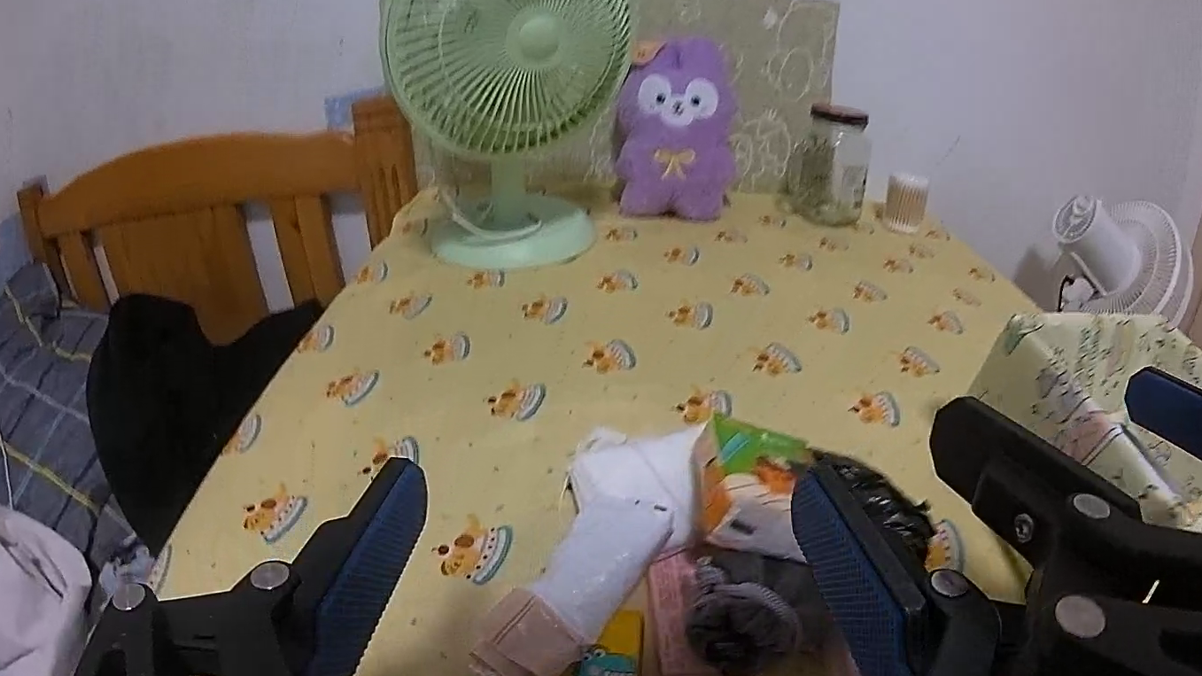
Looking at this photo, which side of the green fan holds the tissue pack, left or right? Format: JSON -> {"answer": "right"}
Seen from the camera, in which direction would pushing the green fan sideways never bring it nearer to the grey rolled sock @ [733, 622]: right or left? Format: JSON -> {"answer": "left"}
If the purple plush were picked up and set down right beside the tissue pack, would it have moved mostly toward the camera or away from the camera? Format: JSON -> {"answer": "toward the camera"}
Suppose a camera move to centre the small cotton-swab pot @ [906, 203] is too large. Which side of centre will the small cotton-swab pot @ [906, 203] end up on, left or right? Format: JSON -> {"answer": "left"}
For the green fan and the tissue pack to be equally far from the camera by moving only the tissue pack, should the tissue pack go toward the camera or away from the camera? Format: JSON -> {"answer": "away from the camera"}
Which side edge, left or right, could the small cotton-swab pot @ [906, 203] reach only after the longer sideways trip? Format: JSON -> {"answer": "left"}
